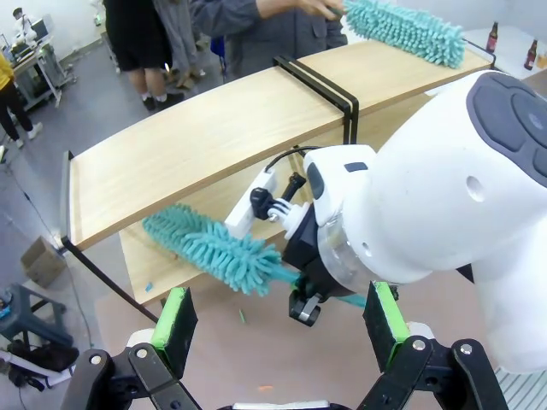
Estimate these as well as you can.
The point at (x=394, y=110) vs the point at (x=269, y=108): is the first one nearer the camera? Format: JSON
=> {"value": false}
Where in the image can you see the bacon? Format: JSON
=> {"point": null}
Does the point at (x=284, y=304) appear deeper in the image than the point at (x=23, y=62)? Format: JSON
=> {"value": false}
What is the true 3D distance from the top board seen at (x=214, y=128) to the point at (x=239, y=254)? (in millimetres) Format: JSON
=> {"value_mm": 180}
